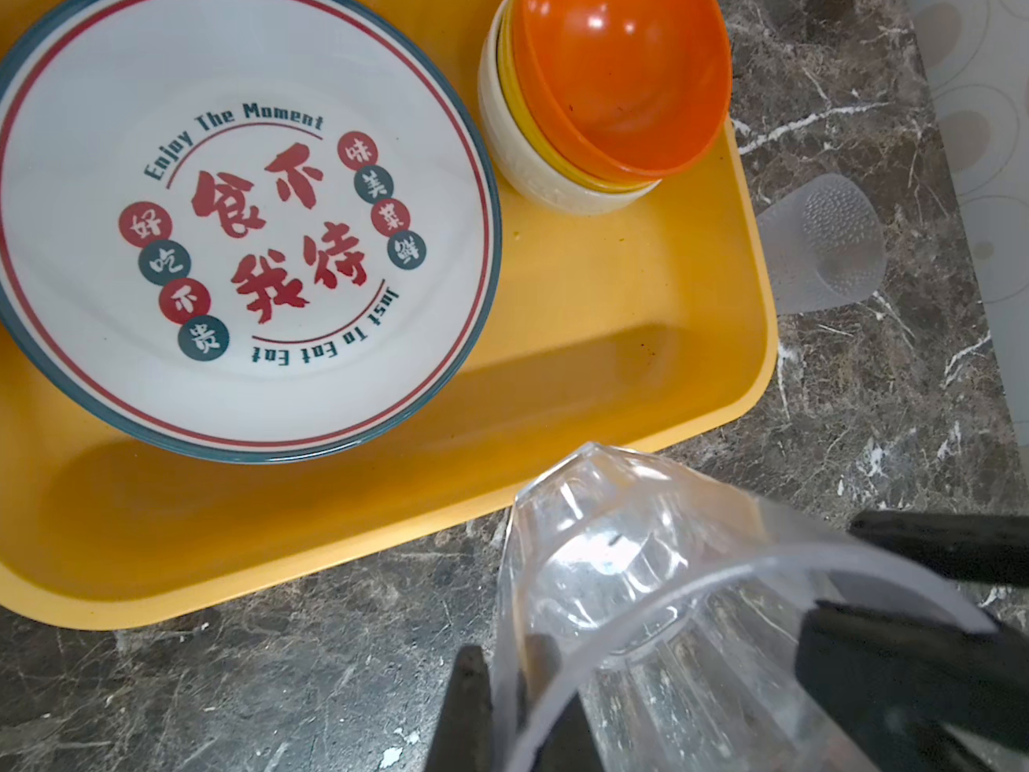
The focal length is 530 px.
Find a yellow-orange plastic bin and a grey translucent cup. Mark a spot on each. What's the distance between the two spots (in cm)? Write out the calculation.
Yellow-orange plastic bin: pixel (87, 557), depth ≈ 18.3 cm
Grey translucent cup: pixel (819, 246), depth ≈ 30.3 cm
Gap in the image plane ≈ 34.8 cm
Depth gap = 30.3 - 18.3 = 12.0 cm
Distance = sqrt(gap in the image plane^2 + depth gap^2) = sqrt(34.8^2 + 12.0^2) = 36.8 cm
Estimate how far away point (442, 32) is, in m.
0.292
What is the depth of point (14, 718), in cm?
20.4
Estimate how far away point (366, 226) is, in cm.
24.9
